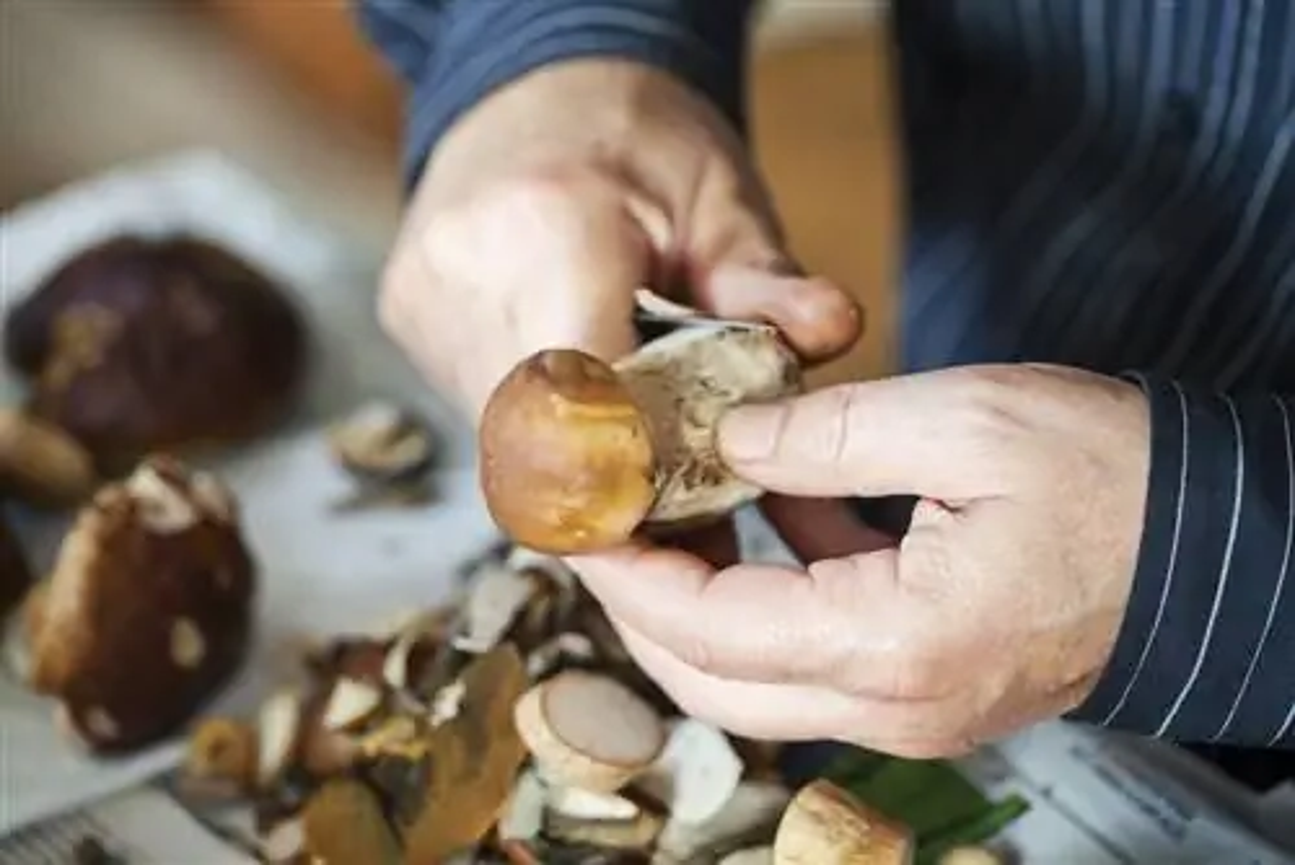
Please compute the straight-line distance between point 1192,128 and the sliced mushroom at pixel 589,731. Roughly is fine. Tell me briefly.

Estimated: 257 mm.

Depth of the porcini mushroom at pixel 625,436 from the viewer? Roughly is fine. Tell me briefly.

Approximately 773 mm.

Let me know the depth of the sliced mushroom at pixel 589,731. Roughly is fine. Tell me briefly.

Its depth is about 834 mm.

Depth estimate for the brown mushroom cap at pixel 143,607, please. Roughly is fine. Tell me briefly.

Roughly 943 mm from the viewpoint.

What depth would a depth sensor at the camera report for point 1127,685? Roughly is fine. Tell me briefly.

Close to 771 mm.

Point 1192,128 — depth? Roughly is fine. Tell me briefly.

Estimated at 940 mm.

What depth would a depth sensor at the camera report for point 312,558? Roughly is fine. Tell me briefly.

The camera is 1041 mm from point 312,558.

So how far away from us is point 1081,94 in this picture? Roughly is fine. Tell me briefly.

970 mm.

